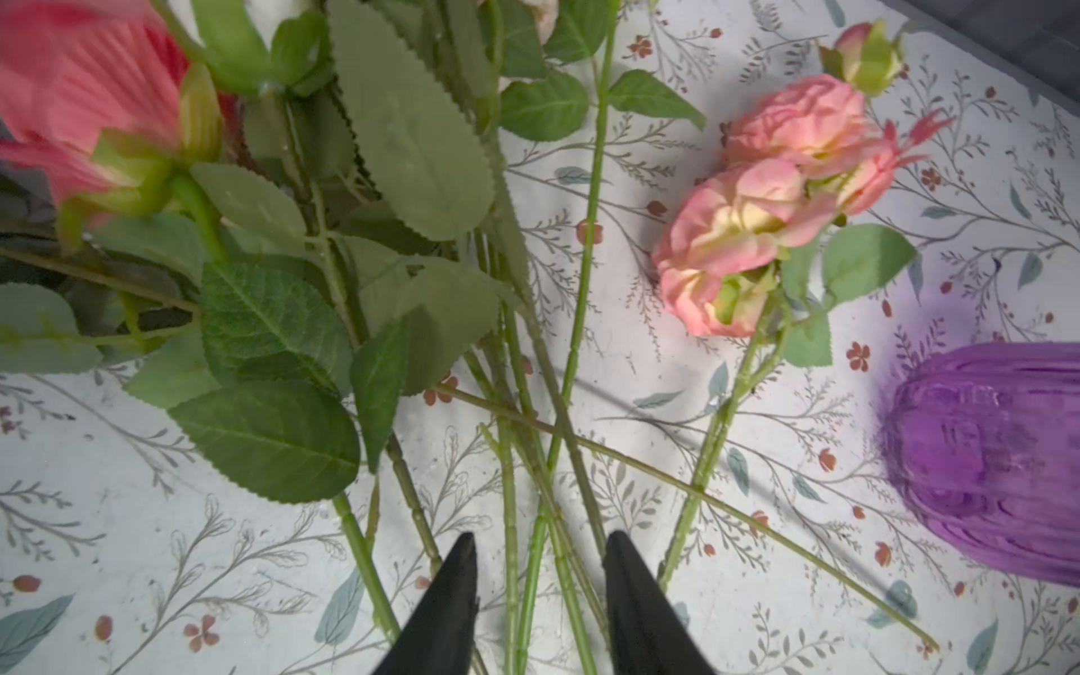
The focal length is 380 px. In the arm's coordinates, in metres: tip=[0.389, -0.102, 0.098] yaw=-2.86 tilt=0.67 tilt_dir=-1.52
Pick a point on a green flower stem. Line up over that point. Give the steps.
Green flower stem: at (470, 399)
Where the gripper would land: (505, 492)
Gap right in the picture ≈ -0.016 m
Gap up in the picture ≈ 0.039 m
Picture right, in the arm's axes = (cos(yaw), sin(yaw)) = (cos(-2.86), sin(-2.86)) = (-0.961, -0.278)
Picture up, in the arm's axes = (-sin(yaw), cos(yaw)) = (0.278, -0.961)
Move = gap right × picture right + gap up × picture up = -0.016 × (-0.961, -0.278) + 0.039 × (0.278, -0.961) = (0.026, -0.033) m
Goal = tip + move = (0.389, -0.102) + (0.026, -0.033) = (0.415, -0.135) m
Length of the move = √(0.026² + (-0.033)²) = 0.042 m
Lined up to begin with (within 0.02 m)? 0.042 ≥ 0.02, so no
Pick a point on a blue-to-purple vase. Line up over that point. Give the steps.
Blue-to-purple vase: at (984, 420)
Where the gripper would land: (505, 492)
Gap right in the picture ≈ 0.214 m
Gap up in the picture ≈ 0.030 m
Picture right, in the arm's axes = (cos(yaw), sin(yaw)) = (cos(-2.86), sin(-2.86)) = (-0.961, -0.278)
Picture up, in the arm's axes = (-sin(yaw), cos(yaw)) = (0.278, -0.961)
Move = gap right × picture right + gap up × picture up = 0.214 × (-0.961, -0.278) + 0.030 × (0.278, -0.961) = (-0.197, -0.088) m
Goal = tip + move = (0.389, -0.102) + (-0.197, -0.088) = (0.192, -0.190) m
Length of the move = √((-0.197)² + (-0.088)²) = 0.216 m
Lined up to begin with (within 0.02 m)? 0.216 ≥ 0.02, so no
